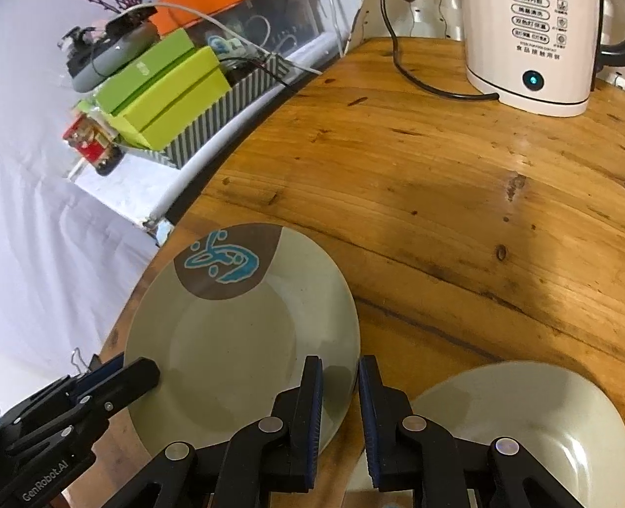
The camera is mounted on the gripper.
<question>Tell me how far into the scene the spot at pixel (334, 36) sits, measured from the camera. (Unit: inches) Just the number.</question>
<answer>18.2</answer>
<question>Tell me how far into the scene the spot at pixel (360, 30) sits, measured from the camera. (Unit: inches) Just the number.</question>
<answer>14.2</answer>
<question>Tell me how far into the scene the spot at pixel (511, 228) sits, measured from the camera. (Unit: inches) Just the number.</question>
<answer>6.4</answer>
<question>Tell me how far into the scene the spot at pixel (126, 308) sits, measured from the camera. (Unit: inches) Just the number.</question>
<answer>10.0</answer>
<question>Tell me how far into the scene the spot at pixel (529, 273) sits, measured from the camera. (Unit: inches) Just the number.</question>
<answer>5.7</answer>
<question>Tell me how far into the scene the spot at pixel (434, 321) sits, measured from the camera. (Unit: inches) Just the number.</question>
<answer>6.0</answer>
